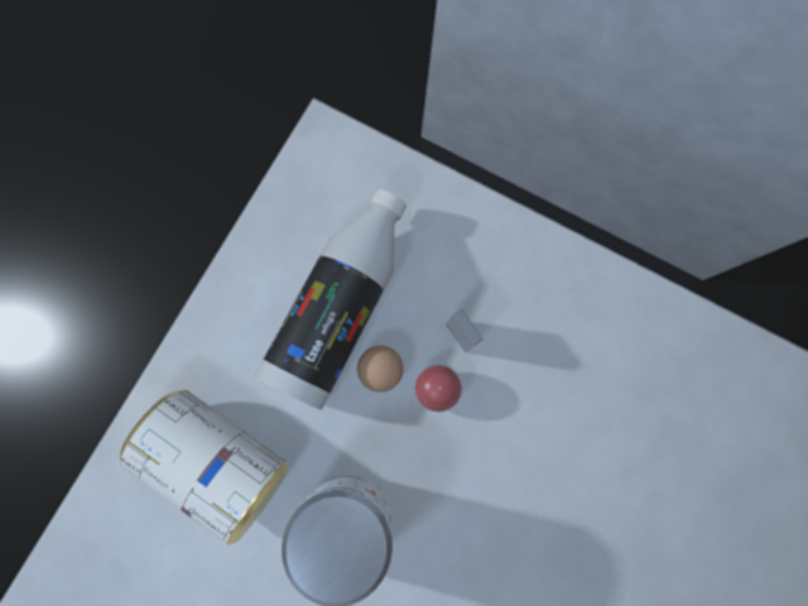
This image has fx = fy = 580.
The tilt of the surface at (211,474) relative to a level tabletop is 9°.
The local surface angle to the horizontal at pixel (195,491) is 19°.
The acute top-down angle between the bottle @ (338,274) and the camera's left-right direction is 63°.
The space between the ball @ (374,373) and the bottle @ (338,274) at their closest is 0.8 cm.
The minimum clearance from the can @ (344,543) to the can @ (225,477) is 2.6 cm.
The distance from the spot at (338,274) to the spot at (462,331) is 11.0 cm.
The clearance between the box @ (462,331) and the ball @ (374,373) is 5.1 cm.
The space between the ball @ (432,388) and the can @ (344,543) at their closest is 7.5 cm.
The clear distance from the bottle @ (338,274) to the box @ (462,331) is 6.1 cm.
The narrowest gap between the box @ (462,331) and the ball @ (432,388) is 2.1 cm.
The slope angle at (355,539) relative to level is 0°.
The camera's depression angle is 79°.
